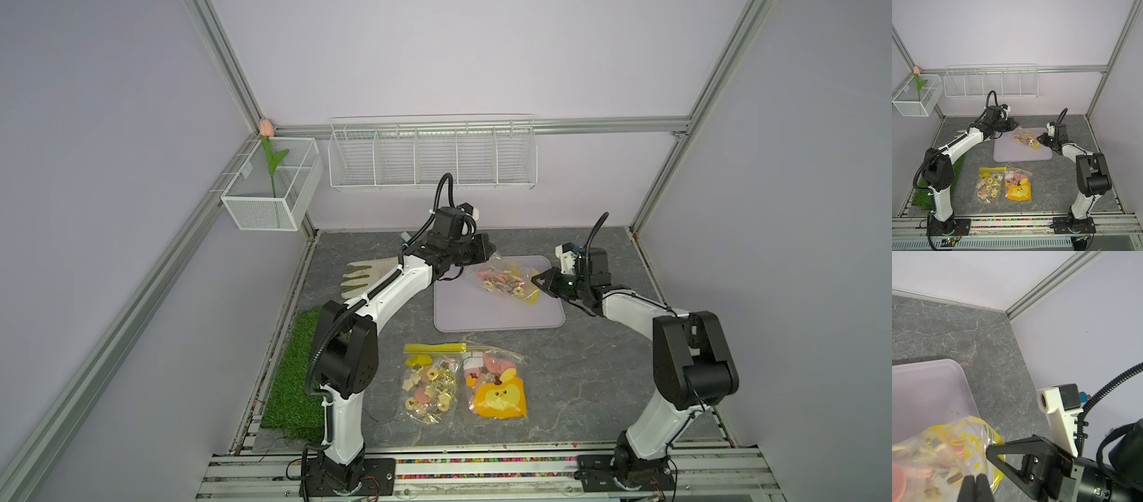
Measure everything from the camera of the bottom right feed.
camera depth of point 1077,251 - 58.0 cm
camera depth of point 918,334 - 32.4 cm
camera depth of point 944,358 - 36.0 cm
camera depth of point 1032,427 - 54.6 cm
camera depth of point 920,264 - 31.4 cm
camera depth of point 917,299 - 35.1 cm
